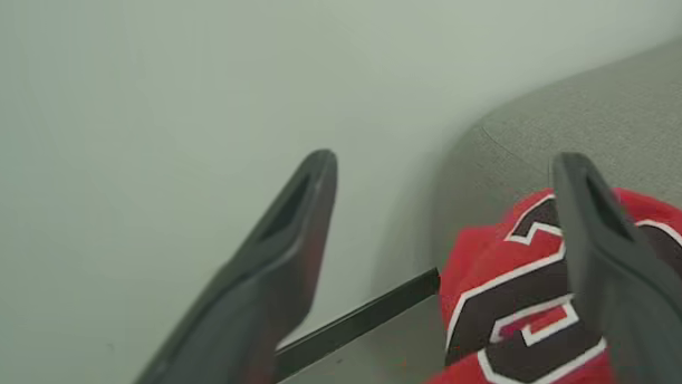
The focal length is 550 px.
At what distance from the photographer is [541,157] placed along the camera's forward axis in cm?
54.3

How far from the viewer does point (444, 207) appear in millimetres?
622

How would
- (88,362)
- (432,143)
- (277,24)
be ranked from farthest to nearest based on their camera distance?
(432,143) > (88,362) > (277,24)

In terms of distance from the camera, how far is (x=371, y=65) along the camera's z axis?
58.4 centimetres

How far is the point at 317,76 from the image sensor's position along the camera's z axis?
1.837ft

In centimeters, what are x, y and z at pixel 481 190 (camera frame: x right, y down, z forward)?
(15.1, -0.1, 57.1)

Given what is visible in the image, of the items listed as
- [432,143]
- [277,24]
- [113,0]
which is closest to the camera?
[113,0]

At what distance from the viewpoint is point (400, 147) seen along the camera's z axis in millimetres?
671

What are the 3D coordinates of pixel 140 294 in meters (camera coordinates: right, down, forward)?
(-0.195, 0.100, 0.588)

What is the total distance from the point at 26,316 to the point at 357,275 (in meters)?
0.37

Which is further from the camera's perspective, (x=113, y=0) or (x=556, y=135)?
(x=556, y=135)

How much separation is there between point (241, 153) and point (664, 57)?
0.63 m

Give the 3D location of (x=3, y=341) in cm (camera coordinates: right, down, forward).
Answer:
(-29.2, 13.0, 53.8)

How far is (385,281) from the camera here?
795mm

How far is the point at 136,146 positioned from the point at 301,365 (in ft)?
1.31

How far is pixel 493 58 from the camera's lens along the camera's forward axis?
671 millimetres

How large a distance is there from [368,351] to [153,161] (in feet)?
1.37

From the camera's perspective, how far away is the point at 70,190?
49.7 centimetres

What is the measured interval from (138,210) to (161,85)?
0.12 m

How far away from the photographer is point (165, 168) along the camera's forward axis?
531 millimetres

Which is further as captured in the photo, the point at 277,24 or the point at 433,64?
the point at 433,64

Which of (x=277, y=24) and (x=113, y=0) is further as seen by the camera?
(x=277, y=24)

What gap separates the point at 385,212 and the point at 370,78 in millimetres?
199
